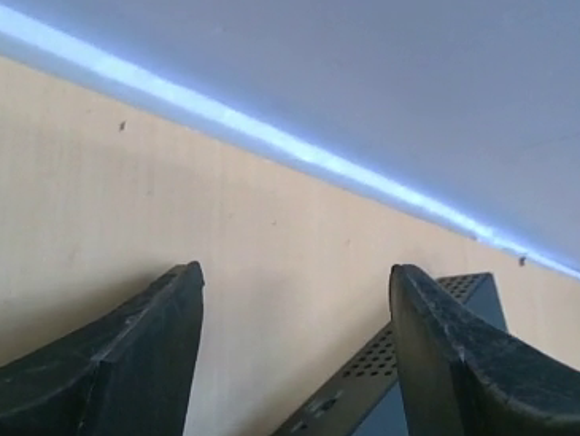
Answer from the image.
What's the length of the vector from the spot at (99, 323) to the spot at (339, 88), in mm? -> ~103 millimeters.
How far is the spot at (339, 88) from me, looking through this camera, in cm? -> ~18.0 centimeters.
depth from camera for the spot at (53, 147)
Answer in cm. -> ~13.4 centimeters.
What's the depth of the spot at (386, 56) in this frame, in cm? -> ~16.3 centimeters.
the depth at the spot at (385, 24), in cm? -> ~14.8 centimeters.
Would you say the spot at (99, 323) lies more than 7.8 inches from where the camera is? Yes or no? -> No.
